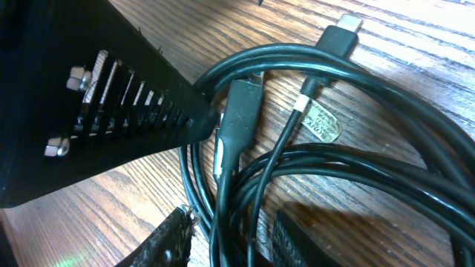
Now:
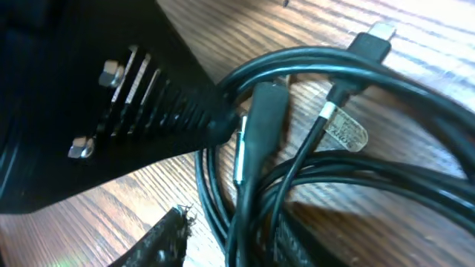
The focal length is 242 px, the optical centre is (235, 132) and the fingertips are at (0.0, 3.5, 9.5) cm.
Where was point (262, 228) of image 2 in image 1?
[243, 220]
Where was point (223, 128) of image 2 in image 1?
[202, 125]
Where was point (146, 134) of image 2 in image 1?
[125, 133]
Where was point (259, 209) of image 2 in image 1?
[239, 201]
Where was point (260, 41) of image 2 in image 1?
[238, 40]
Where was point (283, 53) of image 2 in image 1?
[253, 51]
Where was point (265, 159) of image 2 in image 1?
[241, 153]
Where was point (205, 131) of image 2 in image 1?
[185, 128]
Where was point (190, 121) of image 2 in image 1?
[168, 119]
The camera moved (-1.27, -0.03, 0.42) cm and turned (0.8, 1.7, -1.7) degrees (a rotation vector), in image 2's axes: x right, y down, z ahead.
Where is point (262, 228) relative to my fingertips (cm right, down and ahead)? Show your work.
Same point in image 1: (243, 220)
Lens distortion: small
With the camera's turn undone = (243, 220) rotated by (-0.8, -1.7, 1.7) degrees = (233, 224)
Parallax in x = 233 − 262 = -29 px
Pixels from centre = 233 − 235 = -2 px
Depth = (focal length × move right − pixels from centre × move ahead) / parallax = (242 × (-1.27) − (-2) × 0.42) / (-29) = (-307.34 − (-0.84)) / (-29) = -306.5 / (-29) = 10.6 cm
Right of the camera = (x − centre x) × depth / focal length = (262 − 235) × 10.6 / 242 = 1.2 cm
Down from the camera = (y − centre y) × depth / focal length = (228 − 132) × 10.6 / 242 = 4.2 cm
Offset = (right, down, depth) − fingertips = (1.2, 4.2, 10.6) − (0.0, 3.5, 9.5) = (1.2, 0.7, 1.1) cm
Between the fingers? maybe
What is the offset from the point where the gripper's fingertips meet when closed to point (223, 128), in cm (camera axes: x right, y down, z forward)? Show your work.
Same point in image 1: (202, 125)
Lens distortion: small
With the camera's turn undone = (202, 125) rotated by (-0.8, -1.7, 1.7) degrees = (195, 127)
Parallax in x = 195 − 223 = -28 px
Pixels from centre = 195 − 235 = -40 px
Depth = (focal length × move right − pixels from centre × move ahead) / parallax = (242 × (-1.27) − (-40) × 0.42) / (-28) = (-307.34 − (-16.8)) / (-28) = -290.54 / (-28) = 10.4 cm
Right of the camera = (x − centre x) × depth / focal length = (223 − 235) × 10.4 / 242 = -0.5 cm
Down from the camera = (y − centre y) × depth / focal length = (128 − 132) × 10.4 / 242 = -0.2 cm
Offset = (right, down, depth) − fingertips = (-0.5, -0.2, 10.4) − (0.0, 3.5, 9.5) = (-0.5, -3.7, 0.9) cm
Between the fingers? no
